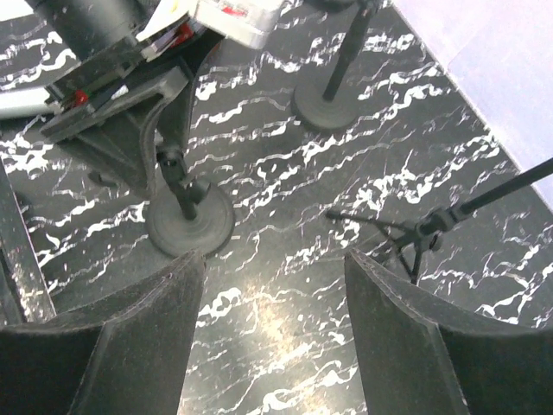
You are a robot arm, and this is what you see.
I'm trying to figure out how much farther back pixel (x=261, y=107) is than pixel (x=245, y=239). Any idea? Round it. 7 centimeters
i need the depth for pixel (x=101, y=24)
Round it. 19 centimeters
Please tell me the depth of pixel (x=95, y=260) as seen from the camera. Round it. 42 centimeters
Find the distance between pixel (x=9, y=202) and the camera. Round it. 43 centimeters
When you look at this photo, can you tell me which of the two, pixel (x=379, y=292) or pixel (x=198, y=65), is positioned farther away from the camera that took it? Pixel (x=198, y=65)
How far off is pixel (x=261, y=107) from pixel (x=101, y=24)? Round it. 35 centimeters
